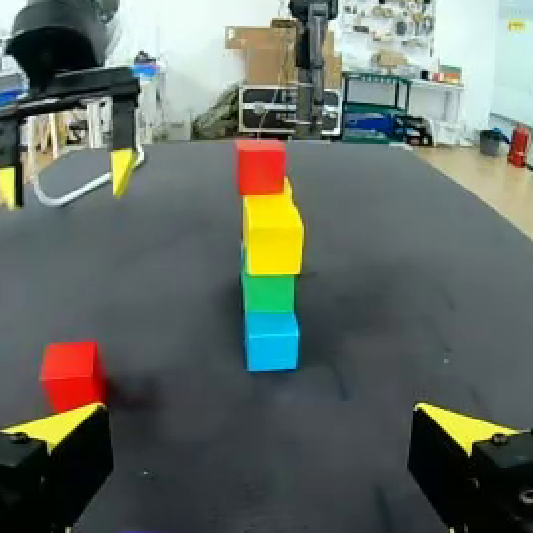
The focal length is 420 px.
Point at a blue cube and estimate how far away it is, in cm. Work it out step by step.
Position in the image: (269, 332)
Edges: (272, 312), (272, 370)
Size in the image = 370 - 312 = 58 px
Actual size ~ 3.5 cm
Depth = focal length * actual size / size in the image = 420 * 3.5 / 58 = 25.3 cm
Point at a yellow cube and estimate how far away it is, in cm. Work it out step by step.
Position in the image: (273, 233)
Edges: (243, 233), (303, 233)
Size in the image = 303 - 243 = 60 px
Actual size ~ 3.1 cm
Depth = focal length * actual size / size in the image = 420 * 3.1 / 60 = 21.7 cm
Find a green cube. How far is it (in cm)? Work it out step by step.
Position in the image: (265, 293)
Edges: (244, 291), (293, 295)
Size in the image = sqrt((293 - 244)**2 + (295 - 291)**2) = 49 px
Actual size ~ 2.9 cm
Depth = focal length * actual size / size in the image = 420 * 2.9 / 49 = 24.9 cm
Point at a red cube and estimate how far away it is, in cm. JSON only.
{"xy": [72, 376], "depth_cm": 19.3}
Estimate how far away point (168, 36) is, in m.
3.902
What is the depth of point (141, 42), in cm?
388.5
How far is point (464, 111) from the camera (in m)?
4.559
